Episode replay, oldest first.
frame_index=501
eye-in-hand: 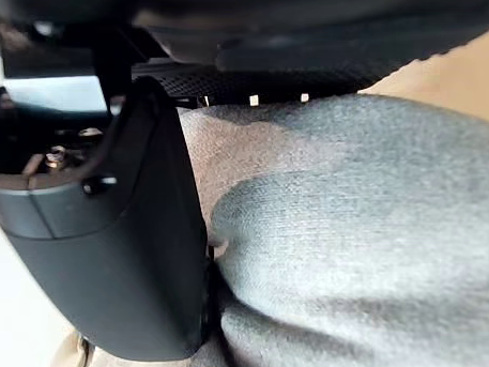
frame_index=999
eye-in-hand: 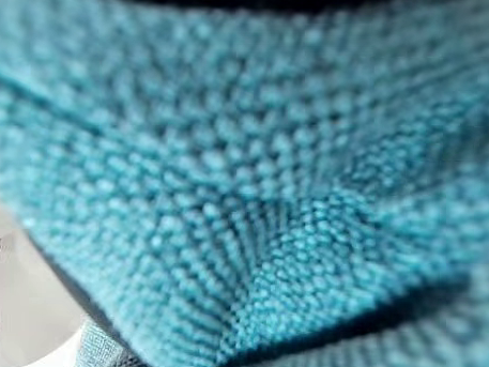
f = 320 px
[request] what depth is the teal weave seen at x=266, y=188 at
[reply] 0.05 m
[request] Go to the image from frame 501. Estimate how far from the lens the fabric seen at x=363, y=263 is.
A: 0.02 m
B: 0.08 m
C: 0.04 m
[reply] B: 0.08 m
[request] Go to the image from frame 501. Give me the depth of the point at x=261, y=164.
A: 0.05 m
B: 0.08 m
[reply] B: 0.08 m
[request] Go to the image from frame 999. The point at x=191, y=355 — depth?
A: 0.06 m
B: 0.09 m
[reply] A: 0.06 m
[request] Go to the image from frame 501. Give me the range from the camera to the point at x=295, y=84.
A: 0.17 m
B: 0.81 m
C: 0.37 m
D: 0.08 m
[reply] D: 0.08 m
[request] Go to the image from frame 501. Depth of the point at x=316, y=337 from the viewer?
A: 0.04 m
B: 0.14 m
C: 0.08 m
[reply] C: 0.08 m
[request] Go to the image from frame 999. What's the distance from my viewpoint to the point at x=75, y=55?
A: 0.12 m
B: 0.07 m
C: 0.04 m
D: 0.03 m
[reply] C: 0.04 m
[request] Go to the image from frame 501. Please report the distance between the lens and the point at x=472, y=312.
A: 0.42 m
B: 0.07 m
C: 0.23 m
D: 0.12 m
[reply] B: 0.07 m
